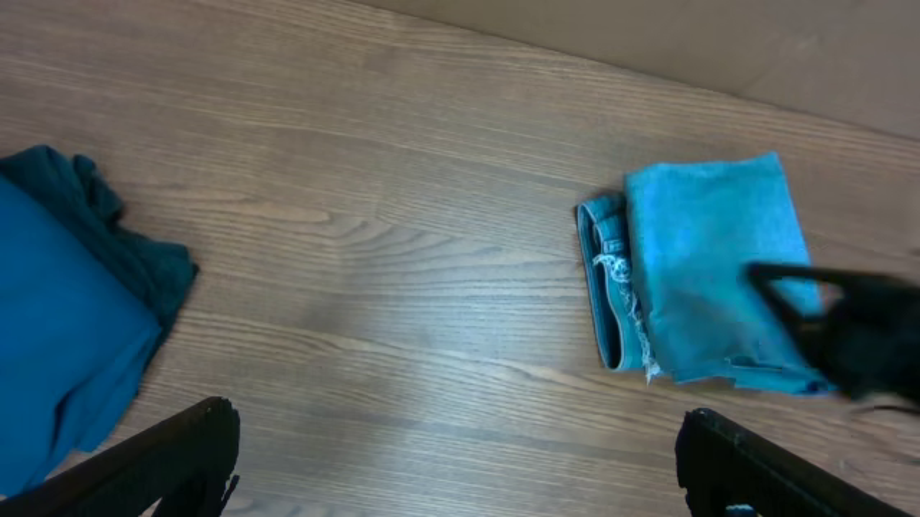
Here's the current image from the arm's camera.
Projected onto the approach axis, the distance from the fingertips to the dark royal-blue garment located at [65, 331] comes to 208 mm.
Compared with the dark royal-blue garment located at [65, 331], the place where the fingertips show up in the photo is lower.
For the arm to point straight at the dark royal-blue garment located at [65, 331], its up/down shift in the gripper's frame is 123 mm down.
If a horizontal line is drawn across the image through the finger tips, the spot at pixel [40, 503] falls below it.
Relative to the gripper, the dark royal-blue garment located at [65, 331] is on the left.
